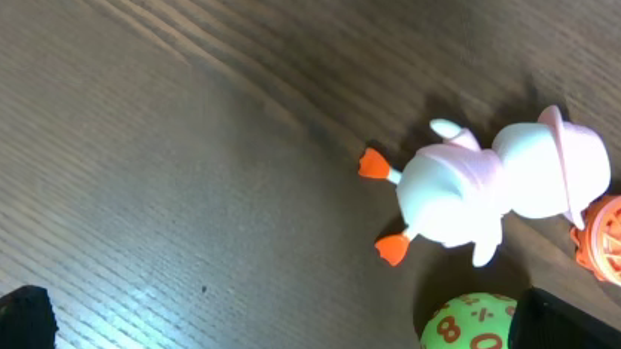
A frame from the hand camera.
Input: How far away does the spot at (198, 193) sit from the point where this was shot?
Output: 267 mm
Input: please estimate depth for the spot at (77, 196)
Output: 257 mm
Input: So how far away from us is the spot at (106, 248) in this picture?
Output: 259 mm
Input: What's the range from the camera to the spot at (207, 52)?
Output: 270 mm
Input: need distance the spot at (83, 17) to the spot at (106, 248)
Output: 131 mm
